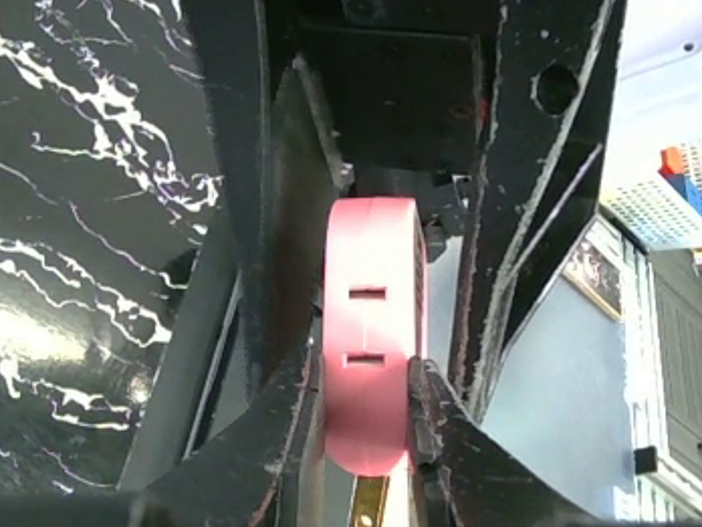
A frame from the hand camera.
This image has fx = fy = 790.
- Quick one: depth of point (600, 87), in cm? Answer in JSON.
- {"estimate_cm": 16.7}
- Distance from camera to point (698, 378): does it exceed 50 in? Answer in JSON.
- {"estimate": true}
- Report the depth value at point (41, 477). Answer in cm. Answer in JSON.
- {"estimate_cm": 40.1}
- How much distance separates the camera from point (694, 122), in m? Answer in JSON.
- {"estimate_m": 0.445}
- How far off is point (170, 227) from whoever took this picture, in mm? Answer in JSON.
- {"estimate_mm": 517}
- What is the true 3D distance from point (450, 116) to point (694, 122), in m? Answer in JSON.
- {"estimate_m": 0.318}
